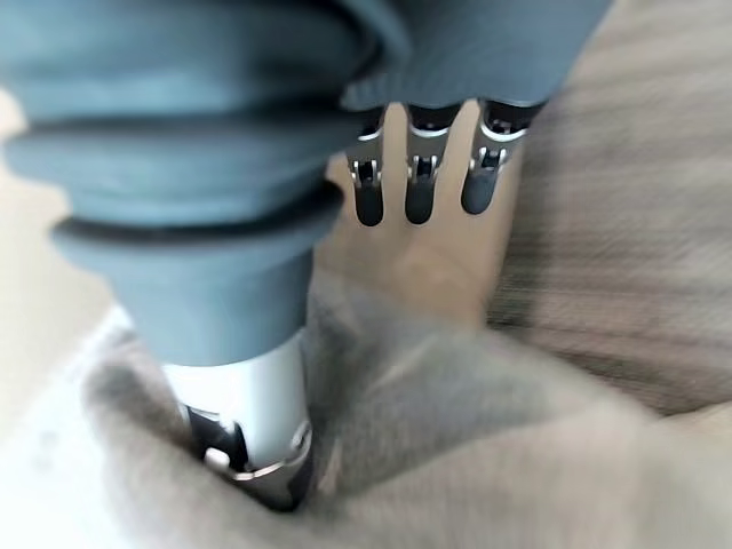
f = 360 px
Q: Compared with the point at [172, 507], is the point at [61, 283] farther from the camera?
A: Yes.
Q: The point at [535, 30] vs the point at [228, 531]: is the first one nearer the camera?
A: Yes.
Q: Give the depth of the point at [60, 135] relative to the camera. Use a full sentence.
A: The z-distance from the camera to the point at [60, 135] is 2 in.
